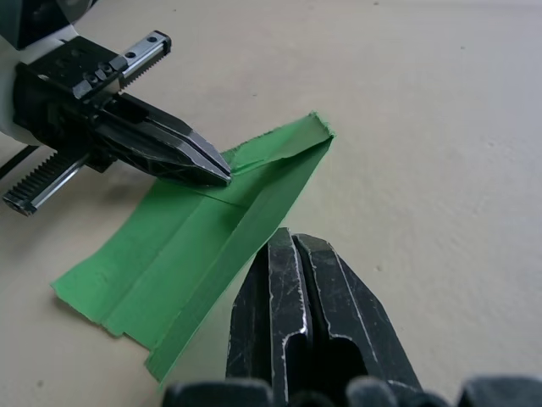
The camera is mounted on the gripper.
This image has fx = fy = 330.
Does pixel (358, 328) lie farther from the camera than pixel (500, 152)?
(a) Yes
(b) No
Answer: (b) No
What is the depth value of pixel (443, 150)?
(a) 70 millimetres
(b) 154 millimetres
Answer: (b) 154 millimetres
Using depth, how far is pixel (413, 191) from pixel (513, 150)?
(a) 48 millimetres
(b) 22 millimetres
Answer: (a) 48 millimetres
